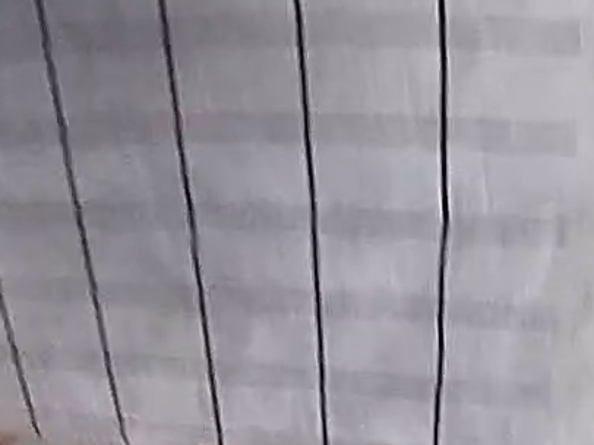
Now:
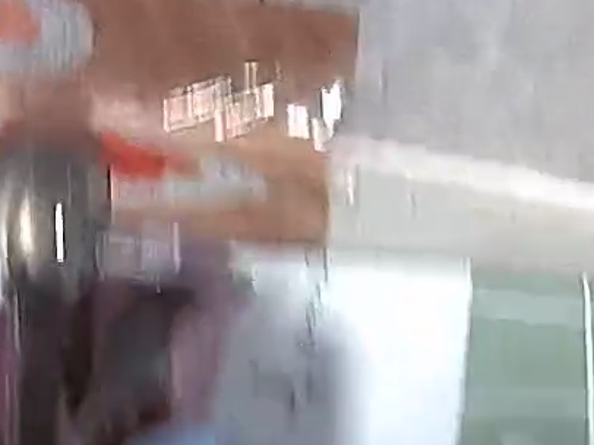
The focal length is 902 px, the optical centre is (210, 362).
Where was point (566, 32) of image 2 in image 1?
out of view
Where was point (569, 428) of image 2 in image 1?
out of view
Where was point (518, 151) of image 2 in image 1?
out of view
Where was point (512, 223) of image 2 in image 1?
out of view
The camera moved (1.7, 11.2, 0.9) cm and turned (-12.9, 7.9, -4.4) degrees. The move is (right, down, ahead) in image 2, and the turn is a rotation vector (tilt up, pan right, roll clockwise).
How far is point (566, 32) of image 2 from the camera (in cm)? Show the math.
In image 1: out of view, so can't triangulate
Depth by eye ≈ 30.1 cm
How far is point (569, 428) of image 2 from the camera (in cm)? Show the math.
In image 1: out of view, so can't triangulate
Depth by eye ≈ 30.3 cm
